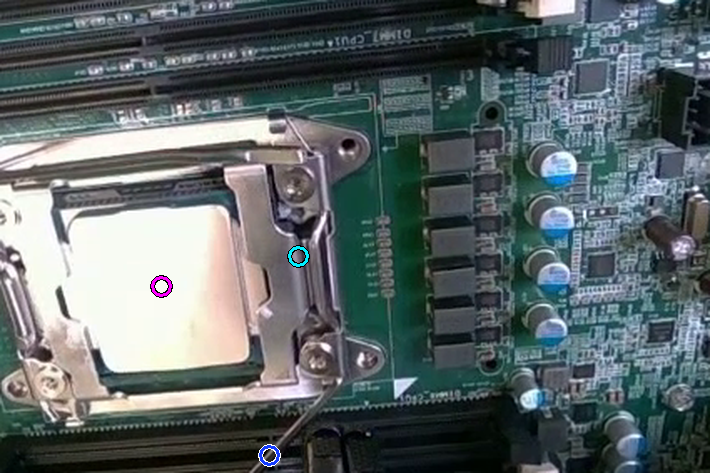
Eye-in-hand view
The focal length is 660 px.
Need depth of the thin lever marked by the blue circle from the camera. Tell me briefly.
About 17.6 centimetres from the camera.
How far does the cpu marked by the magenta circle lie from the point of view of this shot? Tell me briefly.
About 15.6 centimetres from the camera.
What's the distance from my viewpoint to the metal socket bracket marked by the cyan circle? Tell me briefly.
It's roughly 15.3 centimetres from the lens.
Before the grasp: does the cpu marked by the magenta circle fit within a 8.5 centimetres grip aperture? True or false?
true
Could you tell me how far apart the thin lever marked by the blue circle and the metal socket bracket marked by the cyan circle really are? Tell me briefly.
About 5.9 centimetres apart.
